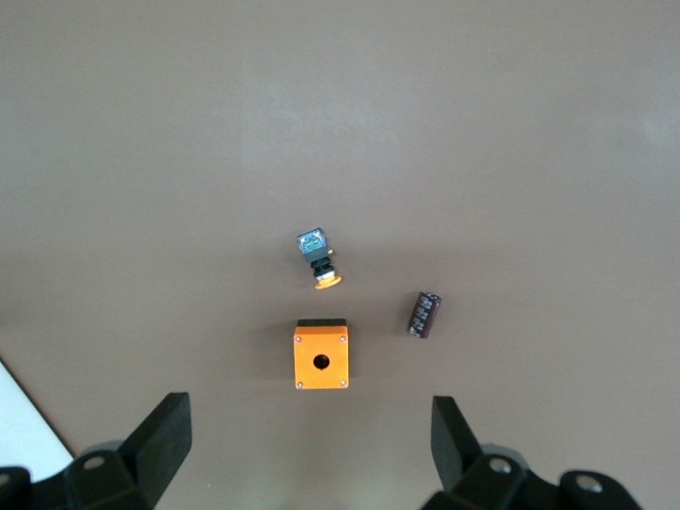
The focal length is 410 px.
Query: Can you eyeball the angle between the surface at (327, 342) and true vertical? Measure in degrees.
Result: 85 degrees.
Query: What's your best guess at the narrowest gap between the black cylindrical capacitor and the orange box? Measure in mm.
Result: 90 millimeters.
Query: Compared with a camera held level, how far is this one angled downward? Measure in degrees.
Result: 79 degrees.
